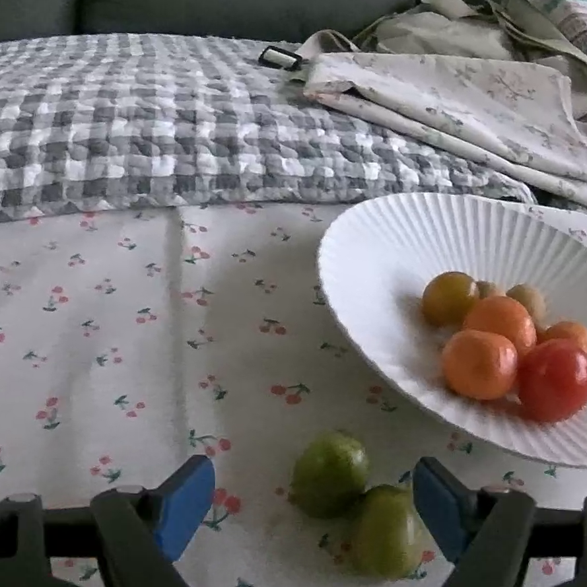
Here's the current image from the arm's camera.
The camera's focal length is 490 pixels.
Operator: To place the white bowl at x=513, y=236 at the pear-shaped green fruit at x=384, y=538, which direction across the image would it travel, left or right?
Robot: Left.
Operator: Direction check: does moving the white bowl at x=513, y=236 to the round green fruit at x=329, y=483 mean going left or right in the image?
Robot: Left.
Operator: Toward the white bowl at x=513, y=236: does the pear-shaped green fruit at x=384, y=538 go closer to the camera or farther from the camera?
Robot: Farther.
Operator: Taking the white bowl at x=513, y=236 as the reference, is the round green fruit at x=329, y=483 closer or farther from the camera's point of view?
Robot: Closer.
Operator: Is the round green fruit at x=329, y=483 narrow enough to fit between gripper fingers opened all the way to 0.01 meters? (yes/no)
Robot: No.
